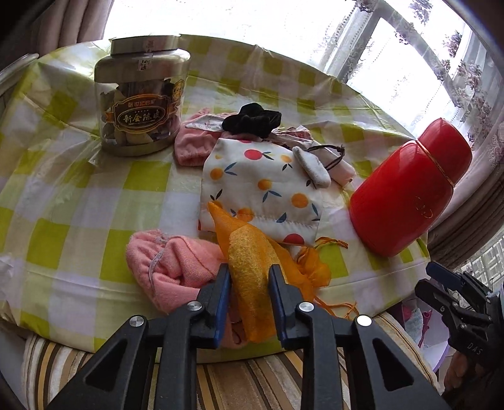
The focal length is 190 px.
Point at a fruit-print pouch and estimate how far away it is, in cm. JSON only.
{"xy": [258, 183], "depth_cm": 19.4}
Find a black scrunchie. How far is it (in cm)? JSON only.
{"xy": [254, 120], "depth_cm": 22.0}
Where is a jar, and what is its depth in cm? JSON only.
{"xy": [139, 81], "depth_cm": 15.1}
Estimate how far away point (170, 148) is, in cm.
26.1
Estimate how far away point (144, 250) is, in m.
0.126
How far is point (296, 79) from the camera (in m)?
0.452
